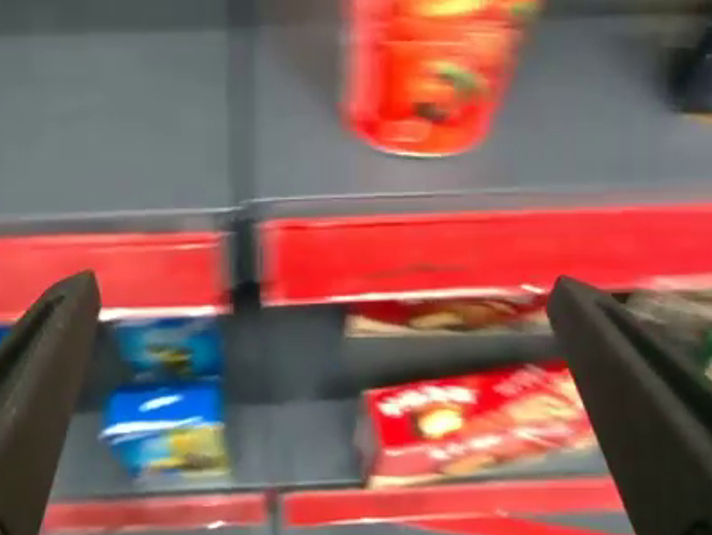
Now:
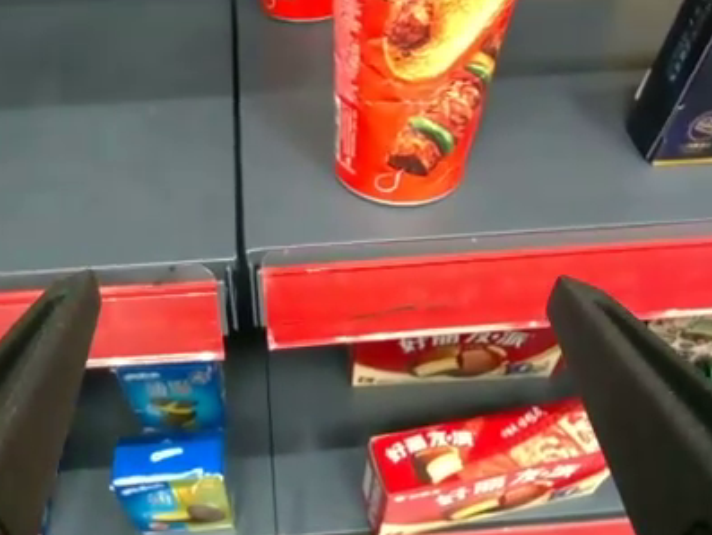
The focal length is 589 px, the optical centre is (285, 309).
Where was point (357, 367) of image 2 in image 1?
[357, 318]
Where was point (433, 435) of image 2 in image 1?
[430, 391]
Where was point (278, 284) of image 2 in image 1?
[283, 239]
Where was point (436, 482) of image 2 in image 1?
[431, 437]
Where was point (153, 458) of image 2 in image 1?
[149, 406]
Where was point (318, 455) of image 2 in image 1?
[315, 405]
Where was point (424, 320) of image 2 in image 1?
[430, 281]
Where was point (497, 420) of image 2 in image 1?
[496, 378]
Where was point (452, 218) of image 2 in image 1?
[472, 172]
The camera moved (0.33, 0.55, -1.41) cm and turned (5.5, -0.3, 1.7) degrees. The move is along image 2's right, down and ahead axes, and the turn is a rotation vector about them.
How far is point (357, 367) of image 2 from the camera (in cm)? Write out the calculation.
In image 1: (357, 318)
Lens distortion: small
Corrected for the turn = (357, 318) rotated by (-5.5, 0.3, -1.7) degrees = (362, 373)
Parallax in y = 373 - 367 = 6 px, too small to triangulate
Depth ≈ 65.1 cm
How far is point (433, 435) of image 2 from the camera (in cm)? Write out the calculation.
In image 1: (430, 391)
Lens distortion: small
Corrected for the turn = (430, 391) rotated by (-5.5, 0.3, -1.7) degrees = (439, 445)
Parallax in y = 445 - 435 = 10 px
Pixels from centre = 445 - 309 = 136 px
Depth = (focal length · move down - pixels from centre · move ahead) / parallax = (589 · 0.55 - 136 · (-1.41)) / 10 = (323.95 - (-191.76)) / 10 = 515.71 / 10 = 51.6 cm
